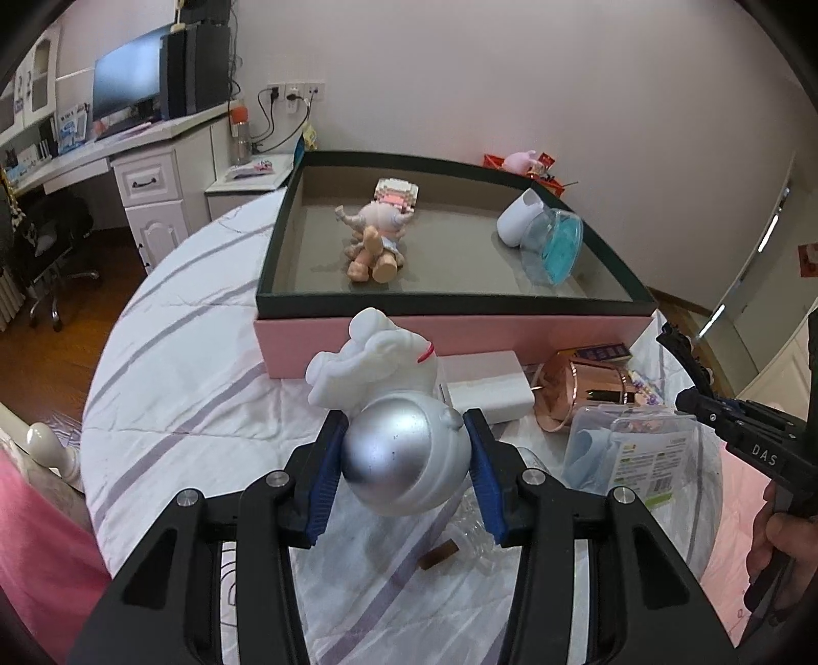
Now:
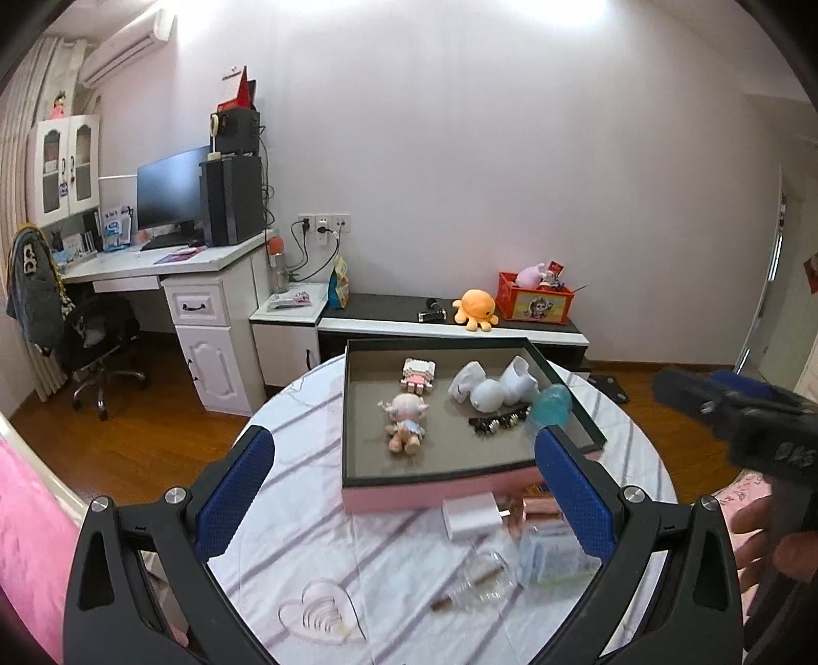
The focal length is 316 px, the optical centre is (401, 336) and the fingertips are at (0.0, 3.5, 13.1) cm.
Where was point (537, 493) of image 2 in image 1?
[588, 360]
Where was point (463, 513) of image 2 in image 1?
[472, 380]
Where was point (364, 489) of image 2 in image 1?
[297, 321]
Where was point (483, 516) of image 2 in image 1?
[506, 388]
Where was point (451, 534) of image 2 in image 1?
[452, 413]
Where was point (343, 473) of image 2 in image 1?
[263, 287]
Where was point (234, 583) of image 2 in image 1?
[100, 505]
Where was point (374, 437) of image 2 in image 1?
[327, 264]
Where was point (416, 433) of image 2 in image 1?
[392, 252]
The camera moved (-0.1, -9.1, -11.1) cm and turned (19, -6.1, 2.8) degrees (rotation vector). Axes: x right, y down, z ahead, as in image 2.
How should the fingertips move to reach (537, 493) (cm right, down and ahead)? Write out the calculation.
Same point in image 1: (588, 360)
Lens distortion: too large to triangulate
Depth by eye ≈ 26.4 cm
Right of the camera ≈ 13.5 cm
Down from the camera ≈ 15.6 cm
Offset = (right, down, depth) − fingertips = (13.5, 15.6, 26.4) − (0.0, 3.5, 13.1) = (13.5, 12.1, 13.3) cm
Between the fingers? no
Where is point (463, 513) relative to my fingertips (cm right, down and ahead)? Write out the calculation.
Same point in image 1: (472, 380)
Lens distortion: too large to triangulate
Depth by eye ≈ 25.6 cm
Right of the camera ≈ 5.8 cm
Down from the camera ≈ 16.4 cm
Offset = (right, down, depth) − fingertips = (5.8, 16.4, 25.6) − (0.0, 3.5, 13.1) = (5.8, 12.9, 12.5) cm
Between the fingers? no
